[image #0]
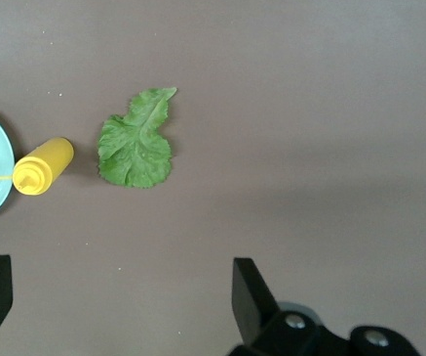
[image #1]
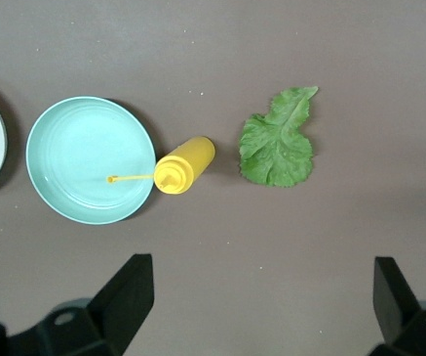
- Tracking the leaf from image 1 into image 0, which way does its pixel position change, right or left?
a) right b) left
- b) left
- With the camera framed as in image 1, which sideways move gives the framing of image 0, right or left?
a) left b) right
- b) right
